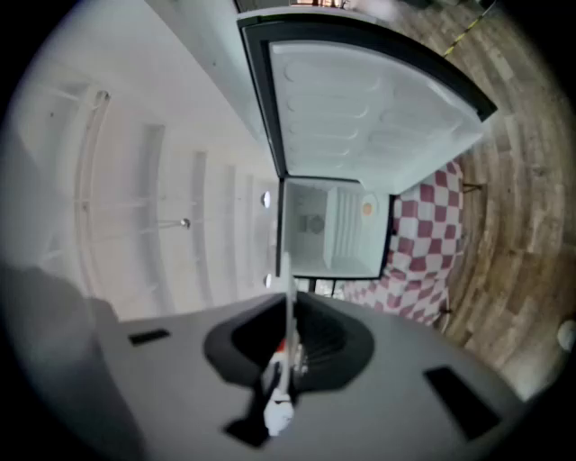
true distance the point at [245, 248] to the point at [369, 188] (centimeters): 345
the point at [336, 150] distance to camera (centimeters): 30
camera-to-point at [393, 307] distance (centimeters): 42
